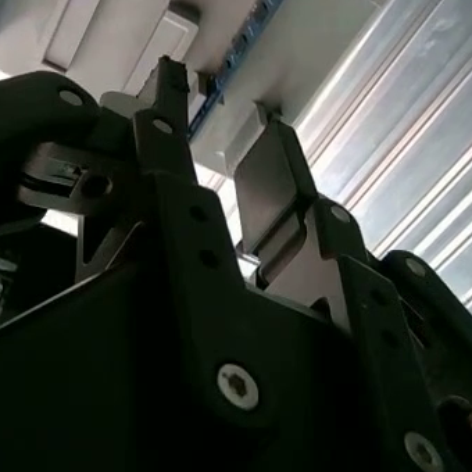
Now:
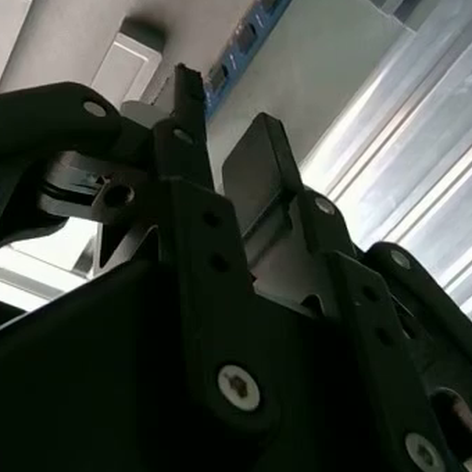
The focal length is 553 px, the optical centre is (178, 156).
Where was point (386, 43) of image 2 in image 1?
[363, 19]
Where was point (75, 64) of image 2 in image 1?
[133, 35]
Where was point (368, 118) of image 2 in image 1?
[352, 75]
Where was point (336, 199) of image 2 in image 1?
[329, 141]
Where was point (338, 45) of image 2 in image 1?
[327, 19]
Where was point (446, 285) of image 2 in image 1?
[418, 214]
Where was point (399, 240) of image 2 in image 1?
[379, 176]
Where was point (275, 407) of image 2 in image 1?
on the gripper
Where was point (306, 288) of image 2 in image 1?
on the gripper
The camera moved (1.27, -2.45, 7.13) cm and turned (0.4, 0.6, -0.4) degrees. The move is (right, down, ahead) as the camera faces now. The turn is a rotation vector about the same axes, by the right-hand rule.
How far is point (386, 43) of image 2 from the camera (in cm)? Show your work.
Match in image 1: (363, 19)
Lens distortion: small
With the camera's turn undone = (363, 19) rotated by (-0.4, -0.6, 0.4) degrees = (357, 25)
Shift in x = 357 − 386 = -29 px
Pixels from centre = 357 − 178 = 179 px
Depth = (focal length × move right − pixels from centre × move ahead) ÷ shift = (553 × 1.27 − 179 × 7.13) ÷ (-29) = (702.31 − 1276.27) ÷ (-29) = -573.96 ÷ (-29) = 19.8 cm
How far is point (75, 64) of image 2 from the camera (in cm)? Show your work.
Match in image 1: (133, 35)
Lens distortion: small
With the camera's turn undone = (133, 35) rotated by (-0.4, -0.6, 0.4) degrees = (128, 39)
Shift in x = 128 − 75 = 53 px
Pixels from centre = 128 − 178 = -50 px
Depth = (focal length × move right − pixels from centre × move ahead) ÷ shift = (553 × 1.27 − (-50) × 7.13) ÷ 53 = (702.31 − (-356.5)) ÷ 53 = 1058.81 ÷ 53 = 20.0 cm
